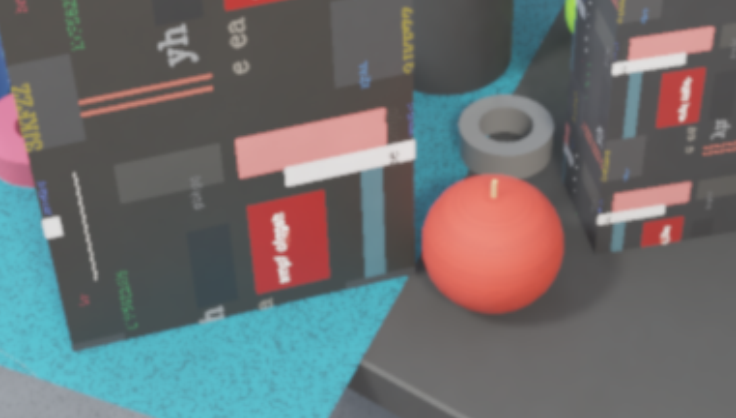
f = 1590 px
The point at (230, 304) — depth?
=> 84.0 centimetres
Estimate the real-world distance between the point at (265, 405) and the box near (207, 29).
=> 20.0 centimetres
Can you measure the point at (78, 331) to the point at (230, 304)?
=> 8.1 centimetres
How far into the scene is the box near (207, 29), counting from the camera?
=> 71.8 centimetres
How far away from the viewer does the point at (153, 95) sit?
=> 73.4 centimetres
